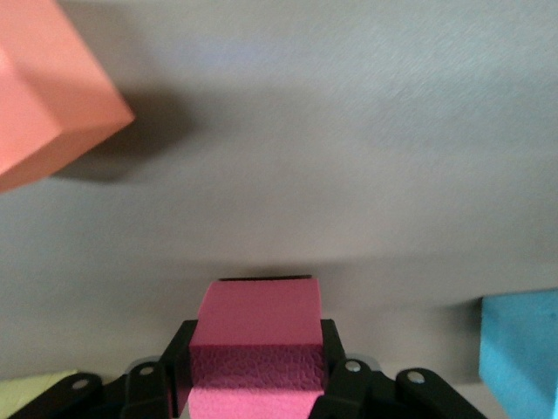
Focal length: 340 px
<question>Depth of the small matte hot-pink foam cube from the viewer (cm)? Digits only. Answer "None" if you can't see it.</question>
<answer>13.8</answer>
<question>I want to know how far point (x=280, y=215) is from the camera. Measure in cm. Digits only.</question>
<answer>18.1</answer>
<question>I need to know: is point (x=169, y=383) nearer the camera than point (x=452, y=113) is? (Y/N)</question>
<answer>Y</answer>
